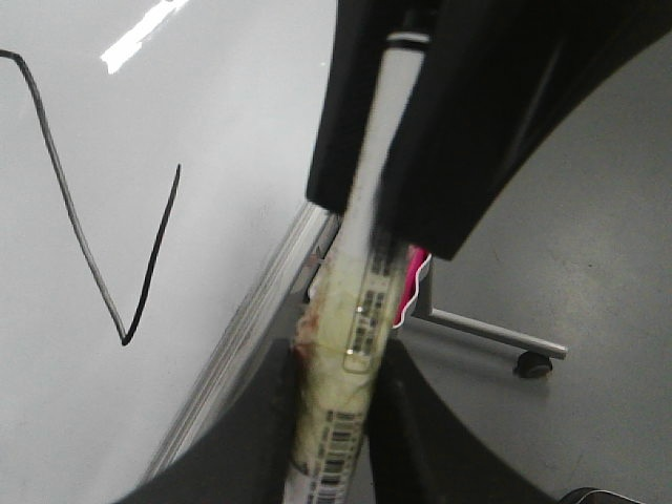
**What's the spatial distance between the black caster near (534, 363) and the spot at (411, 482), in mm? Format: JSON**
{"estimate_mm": 1094}

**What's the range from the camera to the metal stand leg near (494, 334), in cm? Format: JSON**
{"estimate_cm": 108}

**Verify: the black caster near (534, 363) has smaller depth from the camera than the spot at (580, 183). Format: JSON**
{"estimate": true}

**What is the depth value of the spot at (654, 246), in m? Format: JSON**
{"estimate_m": 1.20}

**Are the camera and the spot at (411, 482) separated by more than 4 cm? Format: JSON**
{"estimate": true}

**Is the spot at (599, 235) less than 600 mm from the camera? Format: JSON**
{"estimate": false}

